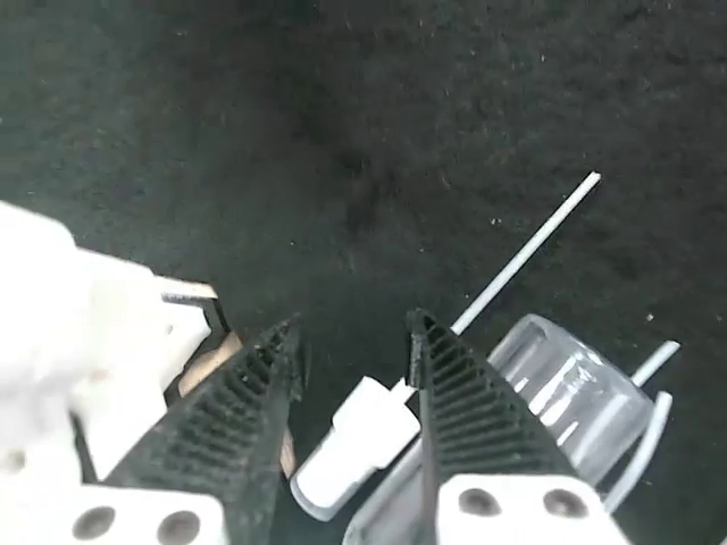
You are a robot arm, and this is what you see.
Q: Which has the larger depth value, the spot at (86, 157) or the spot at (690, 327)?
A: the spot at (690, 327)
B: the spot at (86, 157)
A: B
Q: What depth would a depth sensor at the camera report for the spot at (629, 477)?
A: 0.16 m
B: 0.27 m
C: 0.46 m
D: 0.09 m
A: A
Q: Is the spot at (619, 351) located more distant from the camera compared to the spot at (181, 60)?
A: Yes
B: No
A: B
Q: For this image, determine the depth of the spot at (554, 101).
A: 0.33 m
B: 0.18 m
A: B
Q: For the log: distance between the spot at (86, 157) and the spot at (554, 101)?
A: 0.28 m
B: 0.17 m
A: B
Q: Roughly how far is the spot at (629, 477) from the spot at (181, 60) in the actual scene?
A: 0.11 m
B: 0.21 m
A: B
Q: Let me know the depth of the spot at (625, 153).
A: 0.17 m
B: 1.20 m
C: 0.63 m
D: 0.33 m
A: A
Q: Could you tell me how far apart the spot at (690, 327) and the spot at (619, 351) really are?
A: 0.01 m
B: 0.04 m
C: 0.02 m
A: C
